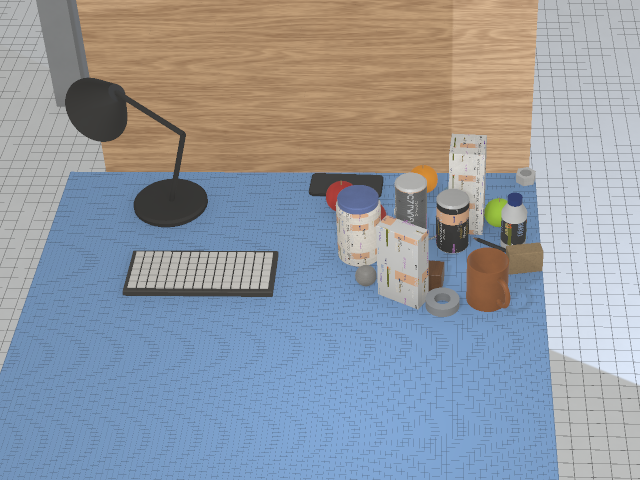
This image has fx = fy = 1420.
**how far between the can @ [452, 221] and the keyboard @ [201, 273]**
~51 cm.

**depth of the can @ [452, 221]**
~283 cm.

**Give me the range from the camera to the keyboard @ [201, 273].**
~285 cm.

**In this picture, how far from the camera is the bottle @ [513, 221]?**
~284 cm.

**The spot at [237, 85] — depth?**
~338 cm.

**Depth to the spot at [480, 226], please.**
~292 cm.

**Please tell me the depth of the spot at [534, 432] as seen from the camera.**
~250 cm.

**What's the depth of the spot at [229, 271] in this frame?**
~285 cm.

